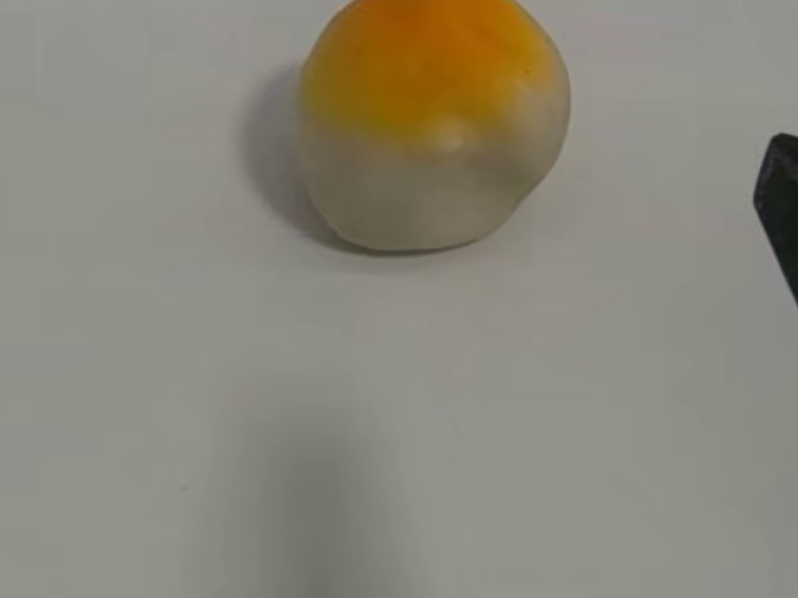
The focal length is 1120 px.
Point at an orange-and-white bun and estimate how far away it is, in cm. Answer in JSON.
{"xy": [436, 87], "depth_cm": 21.4}
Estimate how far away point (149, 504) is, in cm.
19.1
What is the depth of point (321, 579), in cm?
18.3
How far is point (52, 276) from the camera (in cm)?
22.6
